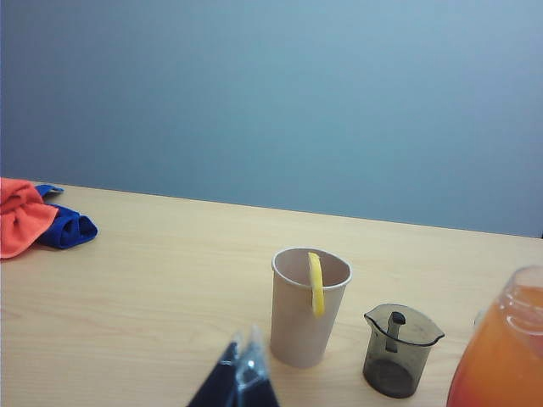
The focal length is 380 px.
- left or right from the gripper to the off-white paper cup: Right.
- distance, fingertips to the yellow lemon slice: 220mm.
- the off-white paper cup forward distance from tips along the tool axis: 187mm.
